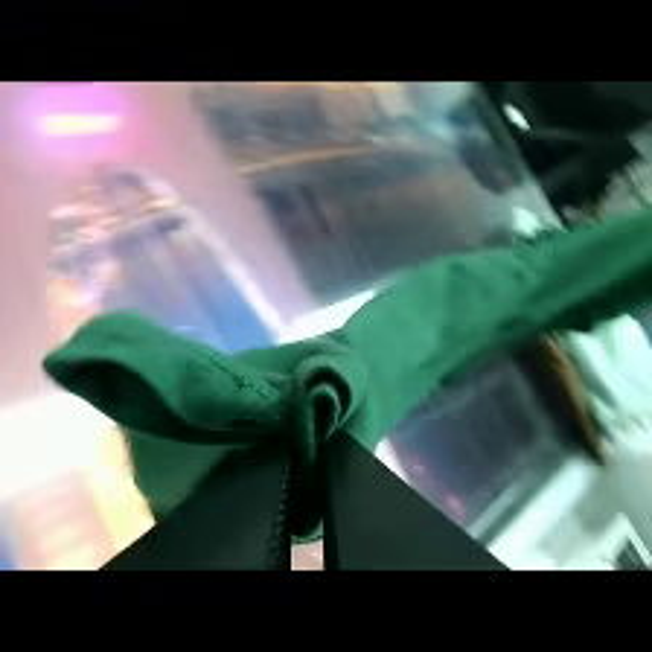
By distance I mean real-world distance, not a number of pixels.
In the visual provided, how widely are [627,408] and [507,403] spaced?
189 millimetres

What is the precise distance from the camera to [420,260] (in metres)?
0.929

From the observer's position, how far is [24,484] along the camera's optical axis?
1.627ft

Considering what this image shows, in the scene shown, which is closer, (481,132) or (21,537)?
(21,537)

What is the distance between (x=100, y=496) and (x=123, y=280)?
0.194m

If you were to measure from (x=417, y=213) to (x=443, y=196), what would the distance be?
9.2 cm

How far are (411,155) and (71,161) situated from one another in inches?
21.74

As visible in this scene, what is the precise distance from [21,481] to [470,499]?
495mm

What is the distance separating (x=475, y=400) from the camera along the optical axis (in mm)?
875

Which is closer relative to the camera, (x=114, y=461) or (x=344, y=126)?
(x=114, y=461)

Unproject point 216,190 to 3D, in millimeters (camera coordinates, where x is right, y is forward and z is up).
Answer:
(-93, 751, 158)

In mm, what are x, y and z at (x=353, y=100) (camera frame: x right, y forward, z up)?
(72, 1006, 342)

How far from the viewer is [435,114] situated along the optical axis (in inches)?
45.04

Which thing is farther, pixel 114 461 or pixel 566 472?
pixel 566 472

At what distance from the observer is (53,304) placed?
0.571 m

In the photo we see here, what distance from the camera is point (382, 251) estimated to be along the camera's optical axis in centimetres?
88.4

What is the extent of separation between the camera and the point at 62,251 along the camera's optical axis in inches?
23.62

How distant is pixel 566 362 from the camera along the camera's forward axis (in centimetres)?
99.7

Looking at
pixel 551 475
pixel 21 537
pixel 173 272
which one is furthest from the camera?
pixel 551 475

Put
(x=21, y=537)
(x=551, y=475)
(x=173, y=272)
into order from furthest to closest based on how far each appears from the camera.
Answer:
(x=551, y=475) → (x=173, y=272) → (x=21, y=537)

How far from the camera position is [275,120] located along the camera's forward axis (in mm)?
870

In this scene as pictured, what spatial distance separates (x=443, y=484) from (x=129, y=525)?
378 mm

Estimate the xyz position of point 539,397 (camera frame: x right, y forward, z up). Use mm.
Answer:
(327, 970, -83)
